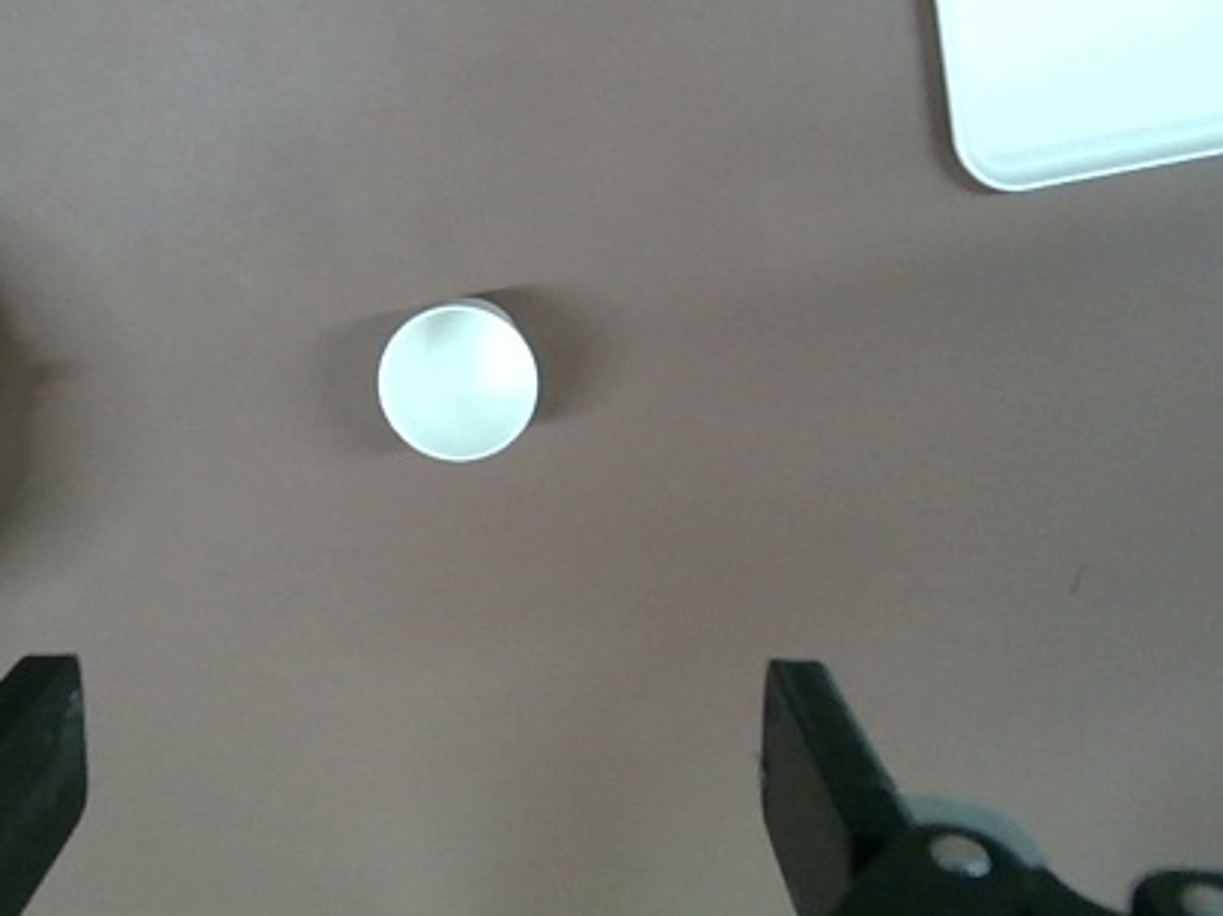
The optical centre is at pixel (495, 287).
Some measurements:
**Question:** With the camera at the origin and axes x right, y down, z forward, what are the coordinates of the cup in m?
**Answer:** (-0.019, 0.039, 0.578)

